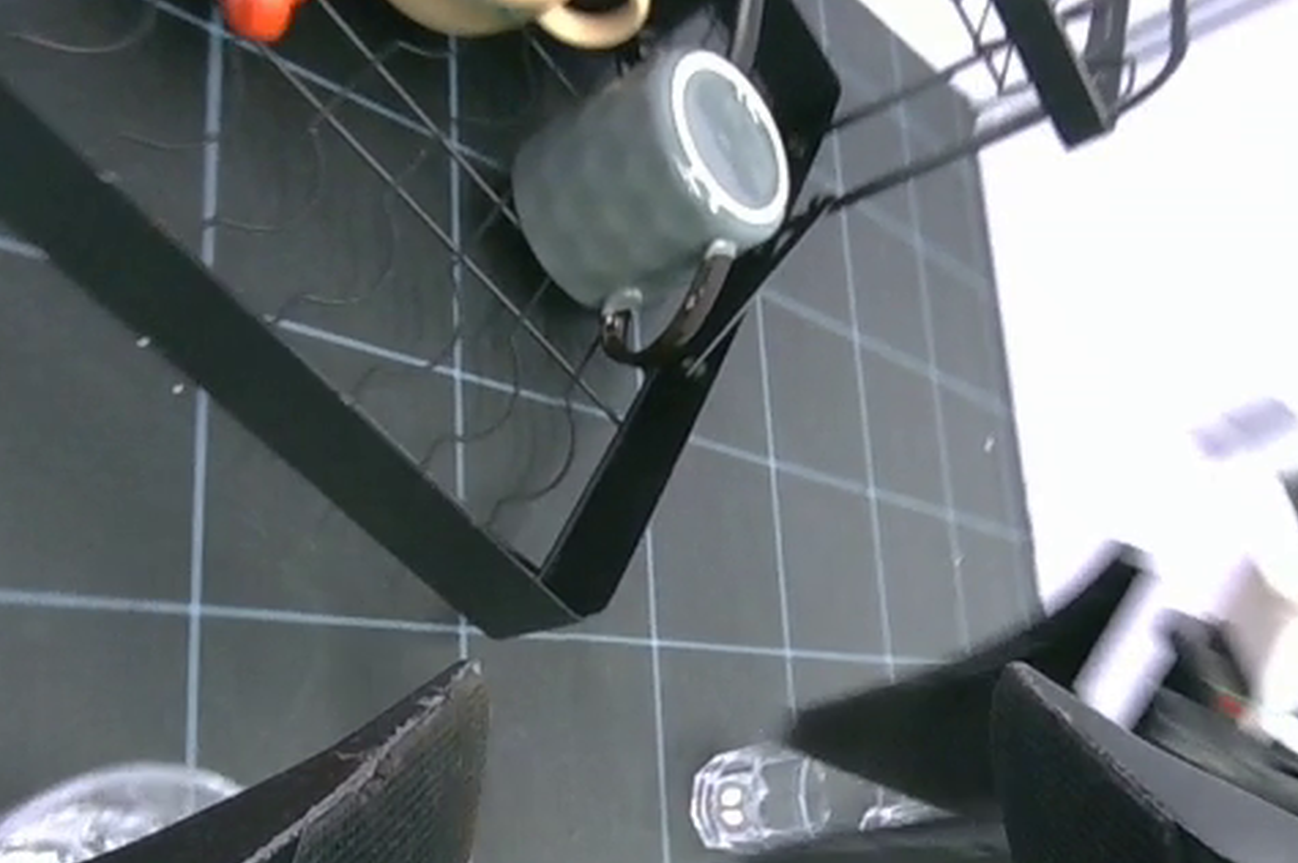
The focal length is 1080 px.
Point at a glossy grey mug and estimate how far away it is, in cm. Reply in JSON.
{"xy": [659, 178], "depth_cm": 41.5}
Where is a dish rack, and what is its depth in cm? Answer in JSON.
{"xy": [373, 129], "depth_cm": 43.5}
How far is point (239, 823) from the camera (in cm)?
9.1
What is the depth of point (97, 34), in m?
0.353
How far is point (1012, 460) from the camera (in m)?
0.879
